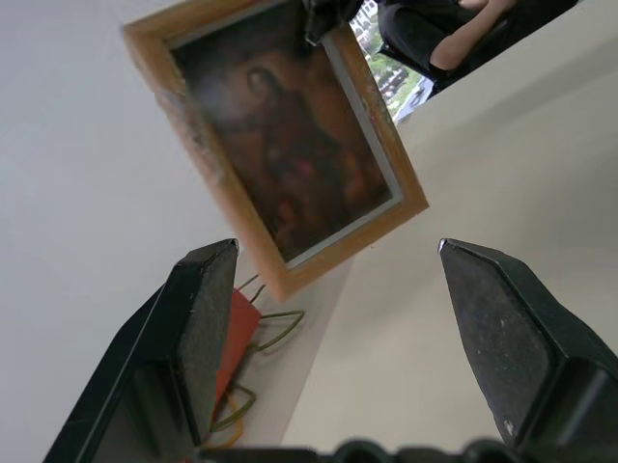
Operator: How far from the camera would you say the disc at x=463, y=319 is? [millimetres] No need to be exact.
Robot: I don't see a disc.
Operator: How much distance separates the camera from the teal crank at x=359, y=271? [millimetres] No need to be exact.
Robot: I can't find the teal crank in this picture.
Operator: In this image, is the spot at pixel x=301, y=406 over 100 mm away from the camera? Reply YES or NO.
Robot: YES
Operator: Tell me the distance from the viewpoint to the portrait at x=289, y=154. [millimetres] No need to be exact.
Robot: Looking through the camera, the portrait at x=289, y=154 is about 218 mm away.
